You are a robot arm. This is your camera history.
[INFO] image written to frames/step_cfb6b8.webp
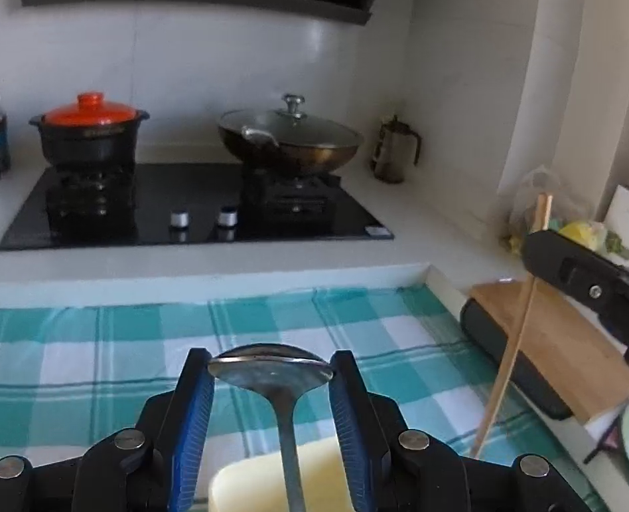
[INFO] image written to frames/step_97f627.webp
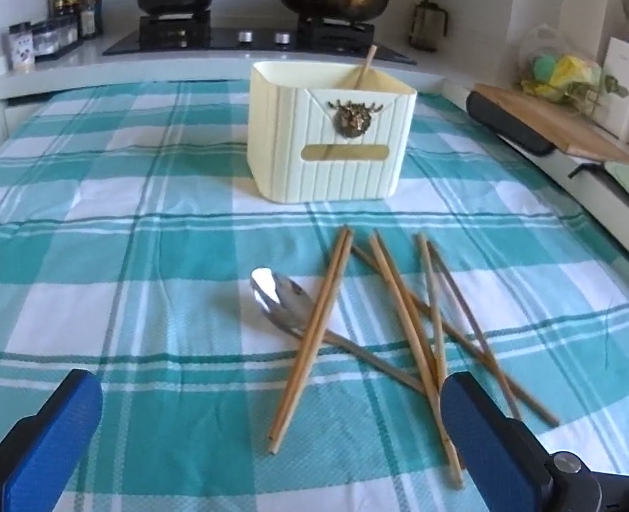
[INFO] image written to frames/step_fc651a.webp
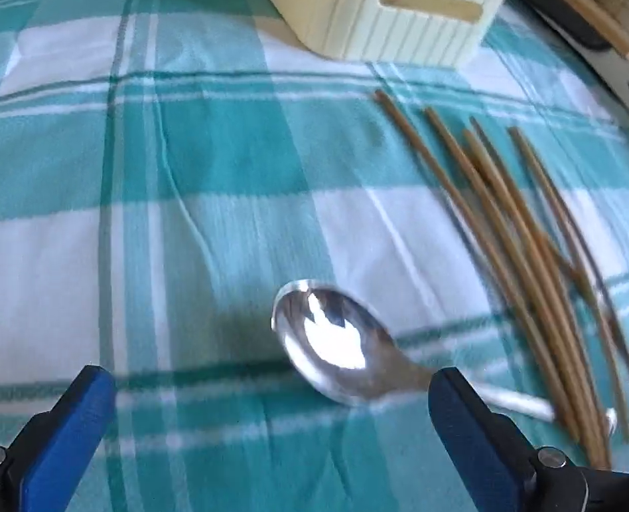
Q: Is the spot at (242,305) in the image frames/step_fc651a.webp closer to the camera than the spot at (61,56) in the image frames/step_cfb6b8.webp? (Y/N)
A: Y
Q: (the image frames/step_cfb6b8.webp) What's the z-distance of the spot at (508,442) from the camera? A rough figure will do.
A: 472 mm
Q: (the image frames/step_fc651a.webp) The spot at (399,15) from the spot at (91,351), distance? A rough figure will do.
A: 268 mm
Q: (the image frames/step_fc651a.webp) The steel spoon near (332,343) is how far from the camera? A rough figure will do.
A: 147 mm
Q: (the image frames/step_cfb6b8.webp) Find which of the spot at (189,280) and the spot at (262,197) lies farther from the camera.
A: the spot at (262,197)
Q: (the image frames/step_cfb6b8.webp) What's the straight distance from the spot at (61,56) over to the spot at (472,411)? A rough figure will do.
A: 1145 mm
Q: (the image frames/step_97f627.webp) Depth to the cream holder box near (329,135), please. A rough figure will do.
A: 388 mm
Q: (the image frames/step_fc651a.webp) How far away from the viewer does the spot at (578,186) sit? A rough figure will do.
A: 276 mm
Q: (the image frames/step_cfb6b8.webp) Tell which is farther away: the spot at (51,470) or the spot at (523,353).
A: the spot at (523,353)
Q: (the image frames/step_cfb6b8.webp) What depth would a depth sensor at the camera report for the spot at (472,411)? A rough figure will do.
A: 517 mm
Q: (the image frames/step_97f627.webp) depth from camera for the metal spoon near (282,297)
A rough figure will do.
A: 282 mm
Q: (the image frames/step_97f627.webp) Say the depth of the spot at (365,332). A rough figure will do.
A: 296 mm
